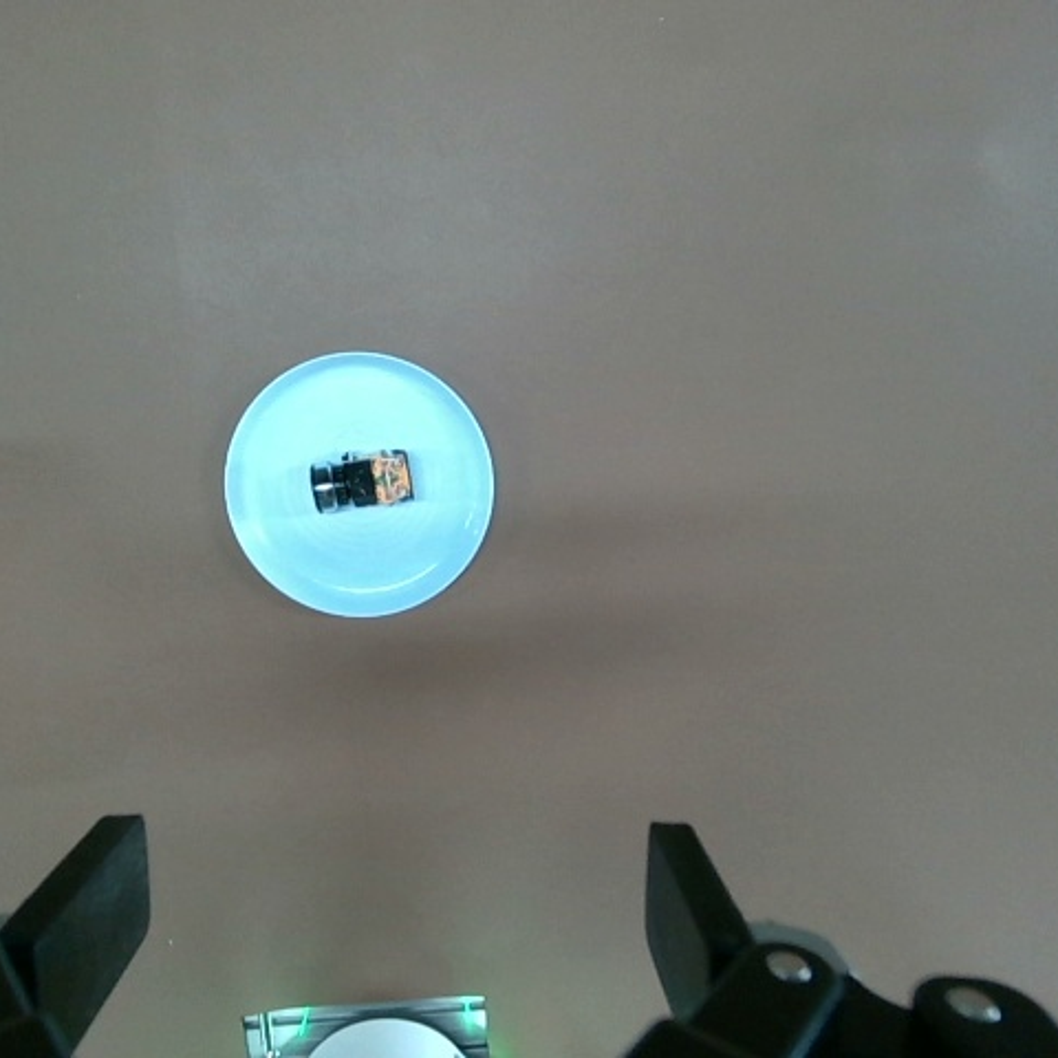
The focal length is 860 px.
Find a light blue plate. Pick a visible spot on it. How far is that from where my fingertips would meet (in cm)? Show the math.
Where the fingertips would meet: pixel (405, 843), depth ≈ 16.4 cm
Light blue plate: pixel (360, 560), depth ≈ 61.2 cm
Ahead = object depth − fingertip depth = 61.2 − 16.4 = 44.8 cm
Right of the fingertips ≈ -6.2 cm
Down from the fingertips ≈ -3.9 cm
Distance = √(ahead² + right² + down²) = √(44.8² + (-6.2)² + (-3.9)²) = 45.4 cm
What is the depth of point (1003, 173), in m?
0.58
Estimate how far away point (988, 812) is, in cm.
68.6
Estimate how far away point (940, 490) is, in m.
0.63
